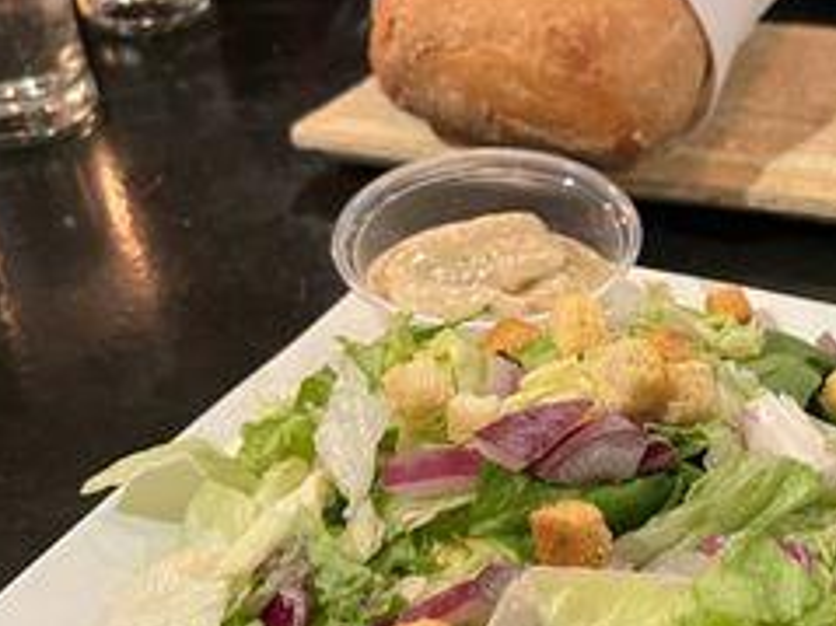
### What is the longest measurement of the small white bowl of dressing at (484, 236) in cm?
8.2

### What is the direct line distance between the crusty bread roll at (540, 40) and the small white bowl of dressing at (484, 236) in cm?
8.2

